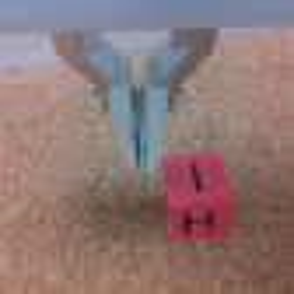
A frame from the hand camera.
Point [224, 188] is 1.4 in above the table.
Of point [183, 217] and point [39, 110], point [39, 110] is lower.
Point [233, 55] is 0.0 in above the table.
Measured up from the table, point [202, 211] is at 1.1 in.
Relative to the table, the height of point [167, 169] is 1.4 in.
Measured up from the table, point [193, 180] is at 1.4 in.
